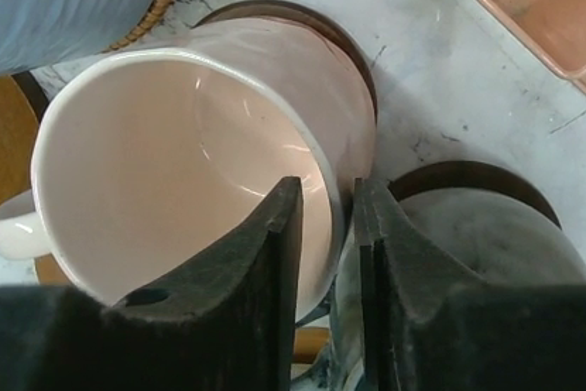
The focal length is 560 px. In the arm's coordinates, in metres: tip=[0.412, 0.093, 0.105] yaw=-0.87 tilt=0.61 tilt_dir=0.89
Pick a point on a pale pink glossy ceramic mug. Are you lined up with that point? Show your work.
Pale pink glossy ceramic mug: at (168, 140)
Where the gripper would land, going straight down: (328, 186)
Offset right in the image ≈ -0.067 m
Offset up in the image ≈ -0.006 m (measured in the arm's xy plane; from this camera angle, the point appears above the landing spot)
Image right, in the arm's axes = (cos(yaw), sin(yaw)) = (cos(-0.87), sin(-0.87)) = (0.645, -0.764)
Image up, in the arm's axes = (-sin(yaw), cos(yaw)) = (0.764, 0.645)
Move = offset right × image right + offset up × image up = -0.067 × (0.645, -0.764) + (-0.006) × (0.764, 0.645) = (-0.048, 0.047) m
New position = tip + move = (0.412, 0.093) + (-0.048, 0.047) = (0.364, 0.140) m
Length of the move = √((-0.048)² + 0.047²) = 0.067 m
Lined up (within 0.02 m)? 0.067 ≥ 0.02, so no
